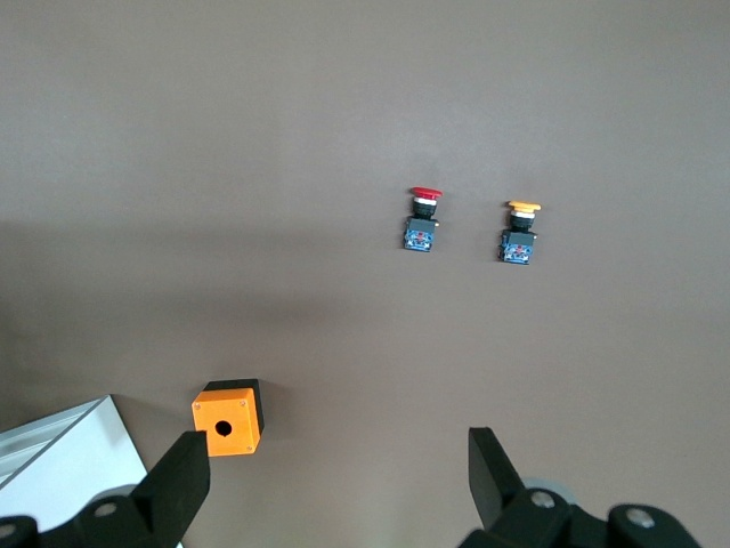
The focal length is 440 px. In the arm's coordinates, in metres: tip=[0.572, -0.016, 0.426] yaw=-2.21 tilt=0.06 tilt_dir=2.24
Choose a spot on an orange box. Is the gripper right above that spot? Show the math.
Orange box: pixel (226, 410)
Spot straight below the gripper: (361, 263)
Error right in the image ≈ -0.173 m
Error up in the image ≈ -0.178 m
Image right, in the arm's axes = (cos(yaw), sin(yaw)) = (cos(-2.21), sin(-2.21)) = (-0.597, -0.803)
Image up, in the arm's axes = (-sin(yaw), cos(yaw)) = (0.803, -0.597)
Move = error right × image right + error up × image up = -0.173 × (-0.597, -0.803) + (-0.178) × (0.803, -0.597) = (-0.040, 0.245) m
Goal = tip + move = (0.572, -0.016) + (-0.040, 0.245) = (0.532, 0.229) m
Length of the move = √((-0.040)² + 0.245²) = 0.248 m
Lined up (within 0.02 m)? 0.248 ≥ 0.02, so no
